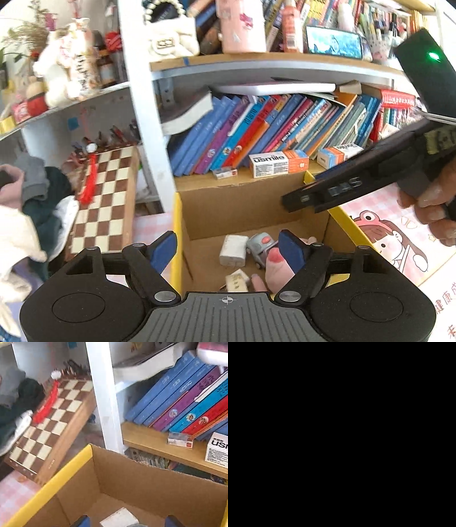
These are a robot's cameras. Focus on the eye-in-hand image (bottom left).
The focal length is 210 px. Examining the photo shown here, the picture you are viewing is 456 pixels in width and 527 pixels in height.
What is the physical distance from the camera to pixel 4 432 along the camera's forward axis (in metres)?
0.51

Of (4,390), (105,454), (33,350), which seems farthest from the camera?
(33,350)

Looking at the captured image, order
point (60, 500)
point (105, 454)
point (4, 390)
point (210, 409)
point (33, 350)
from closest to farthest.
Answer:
point (60, 500) → point (105, 454) → point (210, 409) → point (4, 390) → point (33, 350)

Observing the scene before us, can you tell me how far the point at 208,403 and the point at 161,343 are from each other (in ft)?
0.92

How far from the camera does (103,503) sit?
0.39 meters

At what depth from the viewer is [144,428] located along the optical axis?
51.3 centimetres

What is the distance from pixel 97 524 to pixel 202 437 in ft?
0.93

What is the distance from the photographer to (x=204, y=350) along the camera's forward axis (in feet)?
0.74

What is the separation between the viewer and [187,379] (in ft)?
1.30

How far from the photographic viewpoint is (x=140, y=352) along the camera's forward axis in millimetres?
526

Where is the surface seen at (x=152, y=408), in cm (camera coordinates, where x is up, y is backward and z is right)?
(6.2, -48.1, 8.7)

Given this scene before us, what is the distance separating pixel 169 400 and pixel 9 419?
417 millimetres

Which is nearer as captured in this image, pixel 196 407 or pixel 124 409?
pixel 196 407

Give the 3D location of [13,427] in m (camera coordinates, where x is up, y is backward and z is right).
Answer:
(0.028, -0.530, -0.272)

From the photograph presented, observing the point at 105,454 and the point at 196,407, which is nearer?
the point at 105,454

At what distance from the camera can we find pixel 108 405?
1.424 feet

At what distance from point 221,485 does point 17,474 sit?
46.8 centimetres

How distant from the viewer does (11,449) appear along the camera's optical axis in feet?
1.64

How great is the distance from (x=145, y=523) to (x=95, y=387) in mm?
276

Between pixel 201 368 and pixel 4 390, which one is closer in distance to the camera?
pixel 201 368

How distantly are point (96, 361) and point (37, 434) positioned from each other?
22.1cm

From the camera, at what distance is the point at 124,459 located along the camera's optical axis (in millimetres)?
321

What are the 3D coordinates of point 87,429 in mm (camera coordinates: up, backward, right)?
(16, -595, -76)
